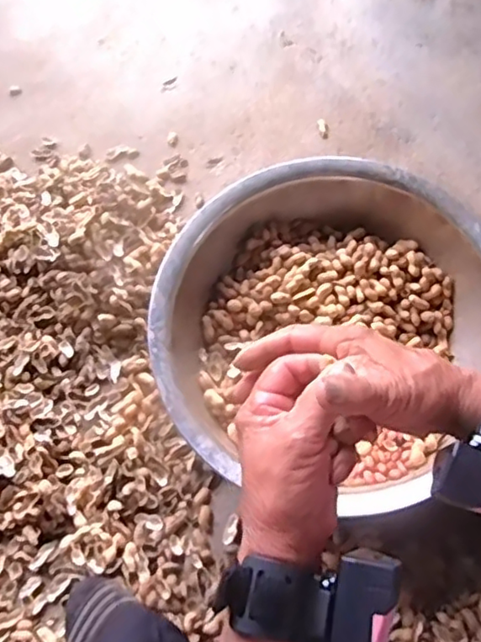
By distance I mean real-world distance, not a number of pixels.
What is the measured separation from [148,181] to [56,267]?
21.1 cm

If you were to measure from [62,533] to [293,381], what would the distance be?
539 mm

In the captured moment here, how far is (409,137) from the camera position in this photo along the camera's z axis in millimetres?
941

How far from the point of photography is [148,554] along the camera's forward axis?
0.78m

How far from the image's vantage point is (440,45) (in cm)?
102.1

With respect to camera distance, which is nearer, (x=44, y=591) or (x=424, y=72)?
(x=44, y=591)

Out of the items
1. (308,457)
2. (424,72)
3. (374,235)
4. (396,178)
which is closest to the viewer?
(308,457)

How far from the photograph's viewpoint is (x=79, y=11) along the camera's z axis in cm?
109.8

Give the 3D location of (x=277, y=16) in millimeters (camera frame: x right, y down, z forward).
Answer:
(69, -582, 1062)

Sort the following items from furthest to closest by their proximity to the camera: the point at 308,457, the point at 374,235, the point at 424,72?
the point at 424,72 → the point at 374,235 → the point at 308,457

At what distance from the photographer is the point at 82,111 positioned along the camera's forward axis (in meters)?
1.04

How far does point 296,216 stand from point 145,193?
0.26 m

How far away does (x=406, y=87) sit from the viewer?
991mm

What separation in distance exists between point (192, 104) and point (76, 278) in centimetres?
38.2

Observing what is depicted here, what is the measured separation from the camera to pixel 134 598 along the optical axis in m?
0.74

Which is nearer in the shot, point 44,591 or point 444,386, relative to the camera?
point 444,386

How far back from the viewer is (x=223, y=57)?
1040 mm

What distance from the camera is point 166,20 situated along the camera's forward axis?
3.484 feet

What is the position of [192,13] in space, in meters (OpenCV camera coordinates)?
(-0.089, -0.581, 1.065)

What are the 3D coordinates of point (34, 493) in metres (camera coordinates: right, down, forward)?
(-0.249, 0.206, 0.800)

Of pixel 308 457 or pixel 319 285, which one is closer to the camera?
pixel 308 457

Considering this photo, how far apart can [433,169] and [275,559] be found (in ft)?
2.50

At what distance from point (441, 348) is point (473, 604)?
1.009ft
